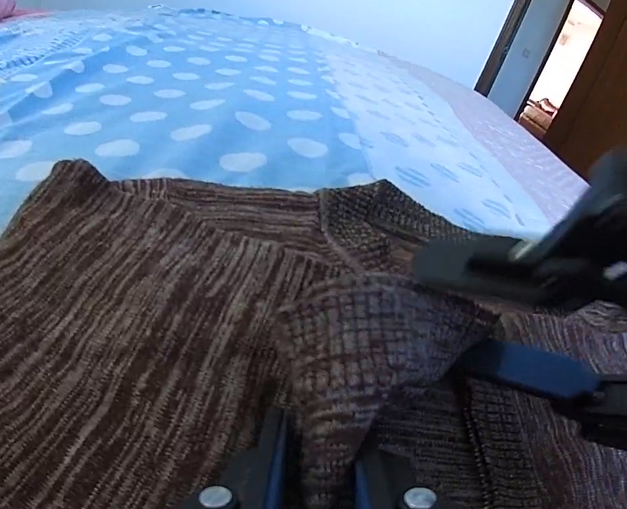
Where in the image do you see a bed, and how far from the camera (in cm)? (x=168, y=89), 35.6 cm
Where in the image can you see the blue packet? The camera can't see the blue packet from here.
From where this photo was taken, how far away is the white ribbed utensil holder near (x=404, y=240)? There isn't a white ribbed utensil holder in this view.
From this vantage point, how far off is the brown sweater near (x=115, y=319)? 13.2 cm
